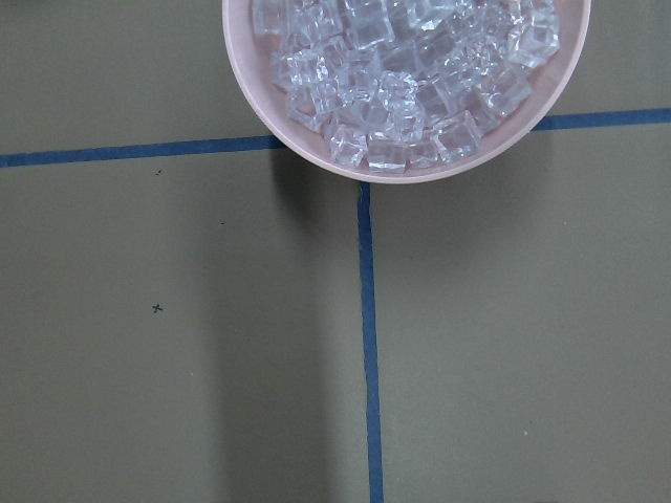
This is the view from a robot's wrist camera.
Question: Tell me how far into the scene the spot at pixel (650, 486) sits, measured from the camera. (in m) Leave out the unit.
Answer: 0.354

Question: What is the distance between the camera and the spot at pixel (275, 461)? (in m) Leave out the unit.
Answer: 0.379

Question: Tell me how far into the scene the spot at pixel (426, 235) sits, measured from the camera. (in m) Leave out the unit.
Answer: 0.365

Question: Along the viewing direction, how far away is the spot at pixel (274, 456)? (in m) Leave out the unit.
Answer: 0.379

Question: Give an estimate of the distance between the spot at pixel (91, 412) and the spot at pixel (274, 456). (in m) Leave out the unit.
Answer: 0.153

